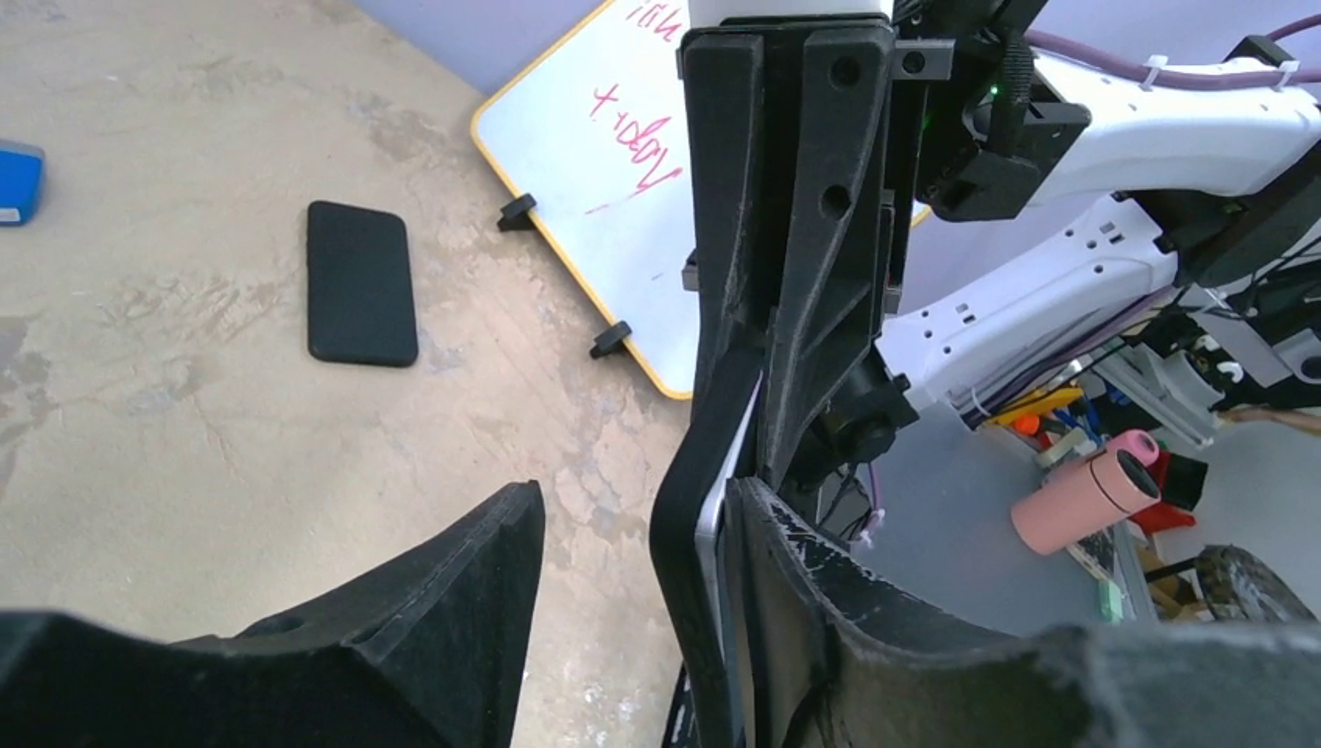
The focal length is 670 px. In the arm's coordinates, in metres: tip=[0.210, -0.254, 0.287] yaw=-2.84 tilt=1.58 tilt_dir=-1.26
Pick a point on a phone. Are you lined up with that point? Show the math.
Phone: at (360, 279)
Spot straight below the gripper: below the image
Offset right in the image ≈ -0.103 m
Offset up in the image ≈ 0.303 m
Image right, in the arm's axes = (cos(yaw), sin(yaw)) = (cos(-2.84), sin(-2.84)) = (-0.955, -0.297)
Image up, in the arm's axes = (-sin(yaw), cos(yaw)) = (0.297, -0.955)
Move = offset right × image right + offset up × image up = -0.103 × (-0.955, -0.297) + 0.303 × (0.297, -0.955) = (0.188, -0.259) m
New position = tip + move = (0.210, -0.254) + (0.188, -0.259) = (0.398, -0.513) m
Length of the move = √(0.188² + (-0.259)²) = 0.320 m
Lined up (within 0.02 m)? 0.320 ≥ 0.02, so no
